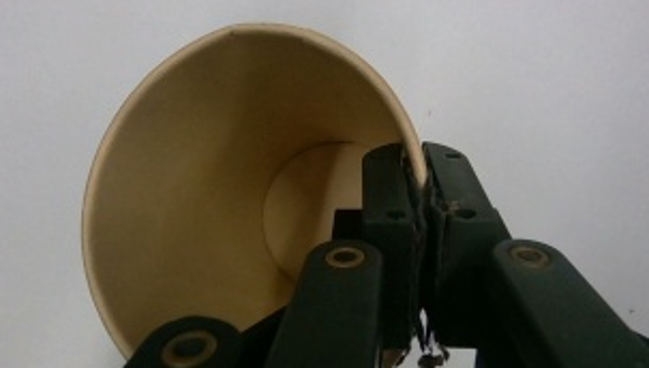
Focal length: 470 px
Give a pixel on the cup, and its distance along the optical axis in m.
(x=223, y=178), 0.161 metres

